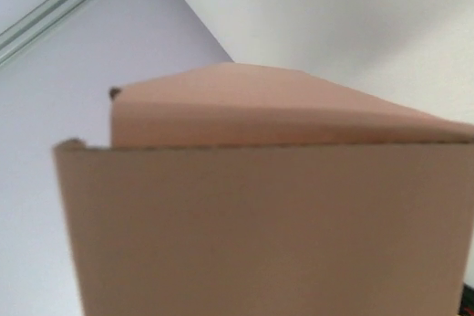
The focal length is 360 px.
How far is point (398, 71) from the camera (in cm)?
24.3
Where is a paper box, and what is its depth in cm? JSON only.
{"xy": [271, 223], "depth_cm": 4.6}
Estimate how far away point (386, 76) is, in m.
0.260
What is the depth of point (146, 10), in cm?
66.1
